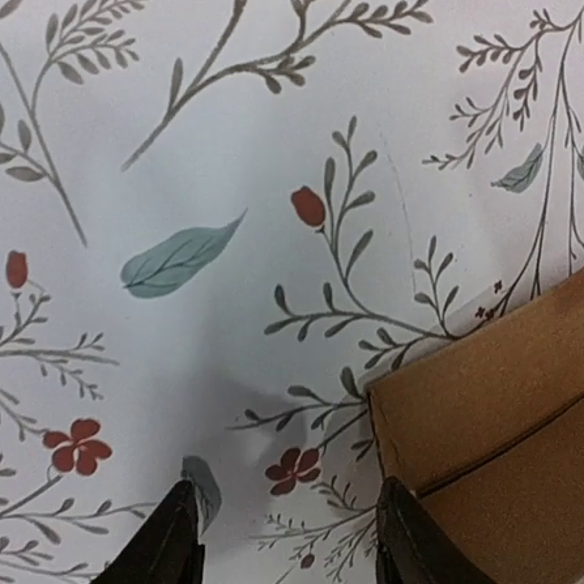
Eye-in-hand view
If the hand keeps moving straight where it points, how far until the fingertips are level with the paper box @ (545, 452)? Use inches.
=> about 1.0in
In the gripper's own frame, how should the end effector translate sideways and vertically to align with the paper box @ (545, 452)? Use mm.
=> right by 91mm / down by 24mm
